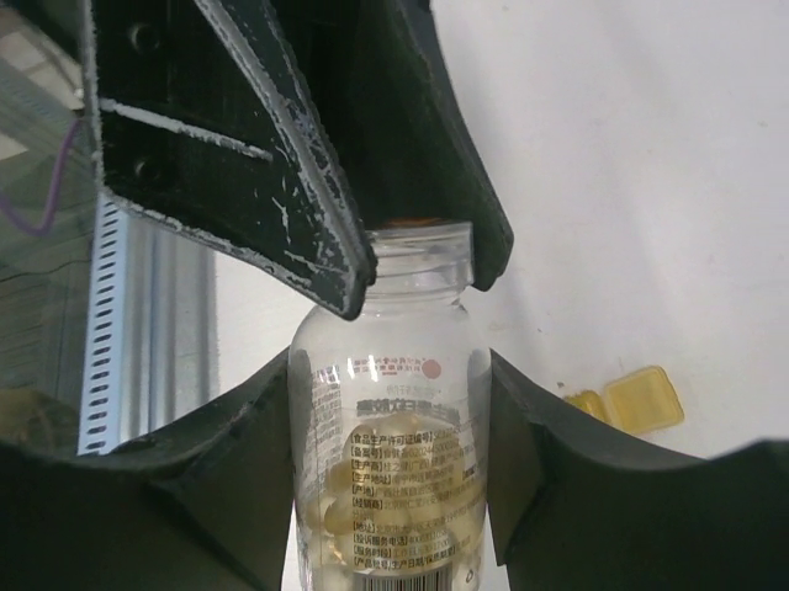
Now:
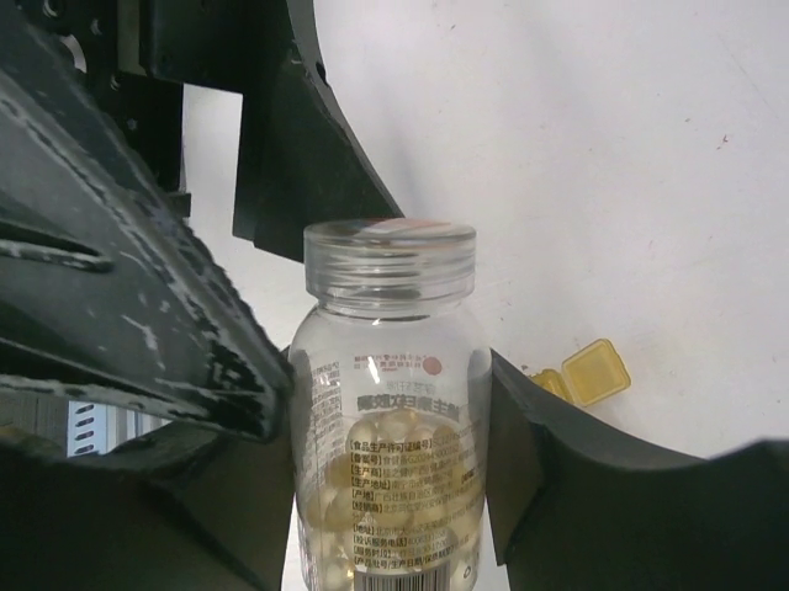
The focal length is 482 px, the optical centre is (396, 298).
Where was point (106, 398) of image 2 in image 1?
moved
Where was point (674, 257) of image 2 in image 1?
[737, 277]
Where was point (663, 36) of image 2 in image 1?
[741, 27]
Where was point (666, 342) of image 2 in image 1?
[722, 371]
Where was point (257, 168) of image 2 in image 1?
moved
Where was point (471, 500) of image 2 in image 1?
moved
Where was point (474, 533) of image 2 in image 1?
moved
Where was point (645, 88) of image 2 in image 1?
[715, 86]
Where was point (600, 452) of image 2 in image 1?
on the gripper
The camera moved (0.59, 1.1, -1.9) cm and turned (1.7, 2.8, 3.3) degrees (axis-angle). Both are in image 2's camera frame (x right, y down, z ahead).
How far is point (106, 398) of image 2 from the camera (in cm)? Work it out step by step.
In image 1: it moved, so can't triangulate
Depth: about 7.7 cm
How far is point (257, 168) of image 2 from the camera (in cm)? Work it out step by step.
In image 1: it moved, so can't triangulate
Depth: about 16.6 cm
